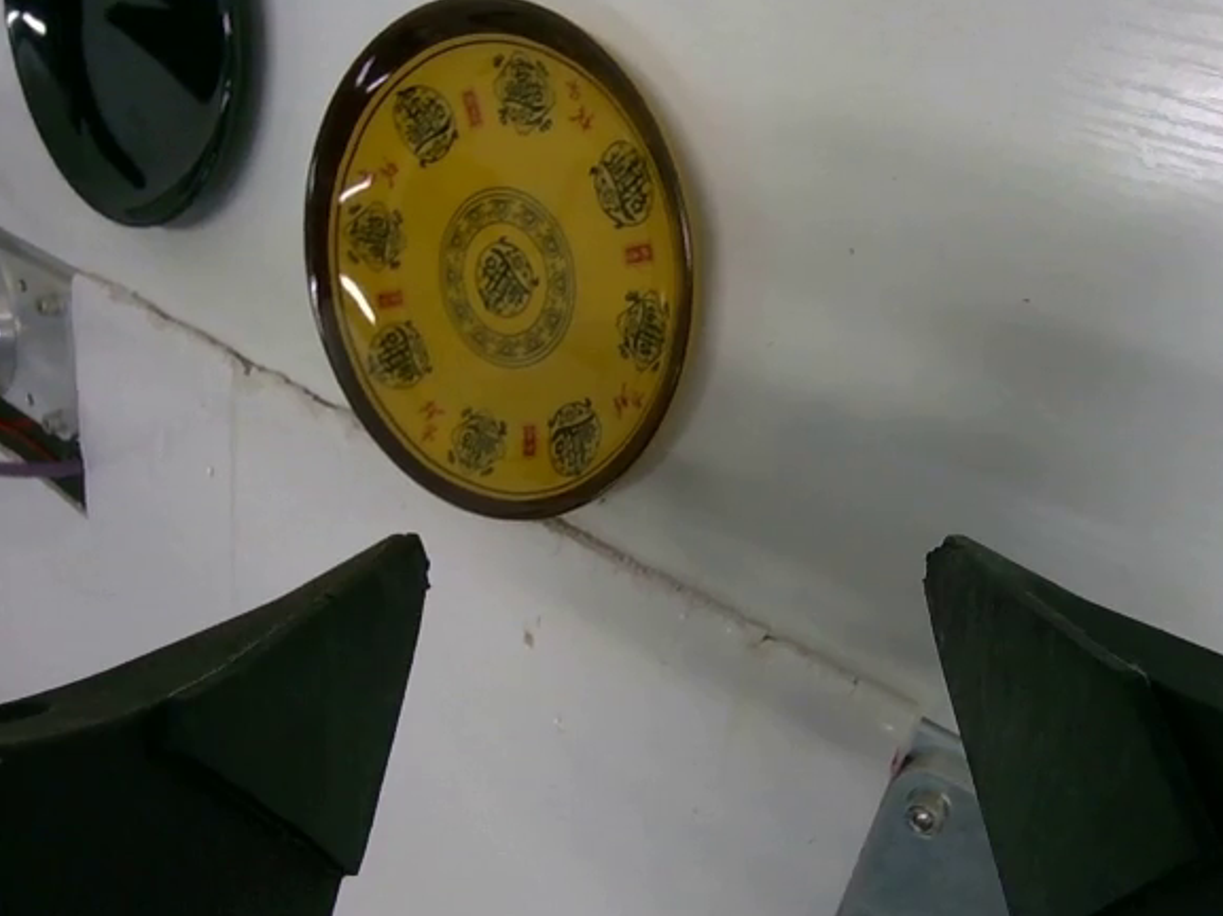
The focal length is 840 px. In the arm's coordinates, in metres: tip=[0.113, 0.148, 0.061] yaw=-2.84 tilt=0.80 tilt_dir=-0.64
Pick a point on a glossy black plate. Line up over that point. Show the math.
Glossy black plate: pixel (126, 58)
Spot straight below the gripper: (836, 448)
Gap right in the picture ≈ -0.298 m
Gap up in the picture ≈ 0.123 m
Picture right, in the arm's axes = (cos(yaw), sin(yaw)) = (cos(-2.84), sin(-2.84)) = (-0.955, -0.297)
Picture up, in the arm's axes = (-sin(yaw), cos(yaw)) = (0.297, -0.955)
Move = gap right × picture right + gap up × picture up = -0.298 × (-0.955, -0.297) + 0.123 × (0.297, -0.955) = (0.321, -0.029) m
Target = tip + move = (0.113, 0.148) + (0.321, -0.029) = (0.434, 0.119) m
Length of the move = √(0.321² + (-0.029)²) = 0.322 m
Lined up before moving (within 0.02 m)? 0.322 ≥ 0.02, so no
